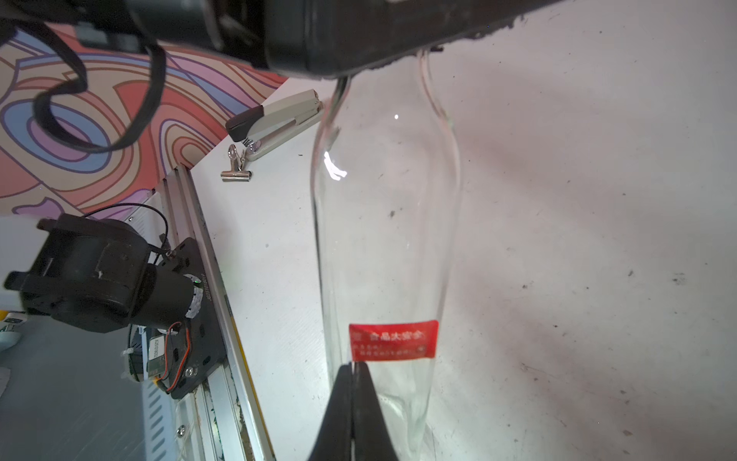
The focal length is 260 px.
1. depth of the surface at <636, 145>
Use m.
0.219 metres
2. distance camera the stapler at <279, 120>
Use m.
0.390 metres
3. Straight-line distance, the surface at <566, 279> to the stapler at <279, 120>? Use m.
0.387 metres
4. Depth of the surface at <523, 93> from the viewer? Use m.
0.285 metres
